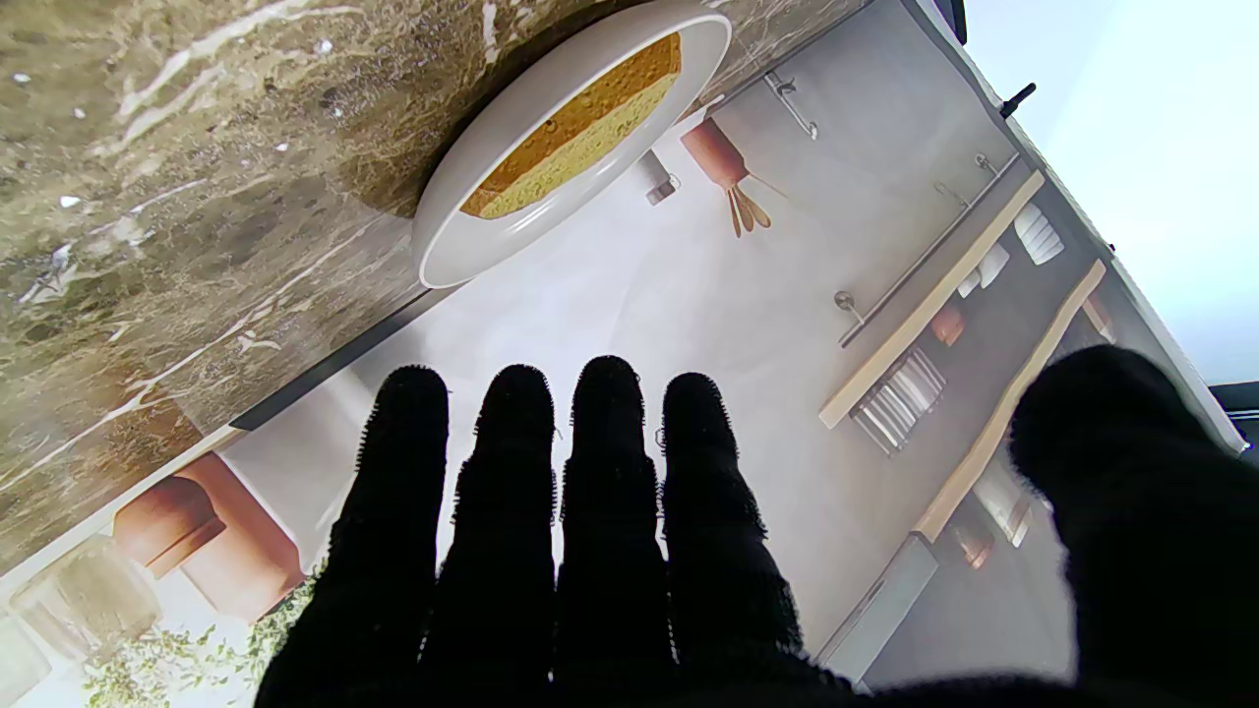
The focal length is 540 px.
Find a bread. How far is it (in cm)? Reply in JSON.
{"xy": [605, 111], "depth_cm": 29.2}
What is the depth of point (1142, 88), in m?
0.853
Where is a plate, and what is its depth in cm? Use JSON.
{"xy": [610, 42], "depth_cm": 25.2}
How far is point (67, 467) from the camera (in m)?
0.320
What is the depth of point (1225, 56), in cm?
76.3
